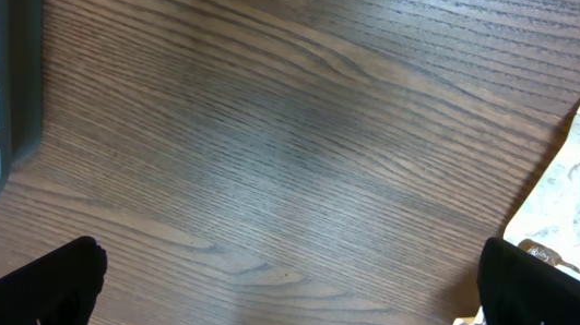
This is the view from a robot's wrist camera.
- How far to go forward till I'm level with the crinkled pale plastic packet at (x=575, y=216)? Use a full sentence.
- Ignoring sideways offset, the crinkled pale plastic packet at (x=575, y=216) is ahead of the fingertips along the gripper's axis by 8.1 cm.
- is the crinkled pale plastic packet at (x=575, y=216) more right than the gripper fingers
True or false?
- True
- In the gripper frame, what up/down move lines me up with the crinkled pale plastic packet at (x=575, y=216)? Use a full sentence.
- The up/down offset of the crinkled pale plastic packet at (x=575, y=216) from the tool axis, in the tool frame, is 5.3 cm down.
